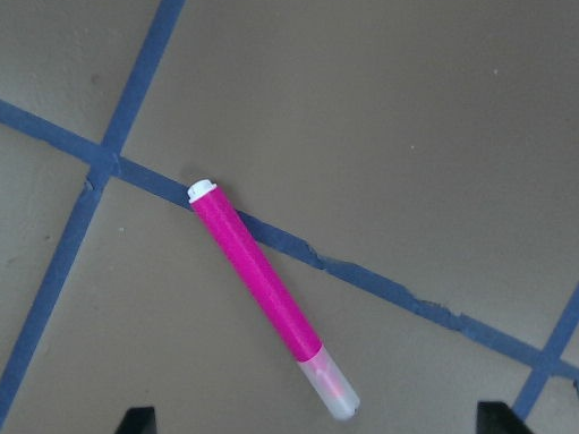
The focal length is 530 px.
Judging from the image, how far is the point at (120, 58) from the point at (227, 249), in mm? Just about 100 millimetres.
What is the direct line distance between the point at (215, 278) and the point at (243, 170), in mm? 54 millimetres
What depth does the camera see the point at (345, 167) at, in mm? Depth: 251 millimetres.
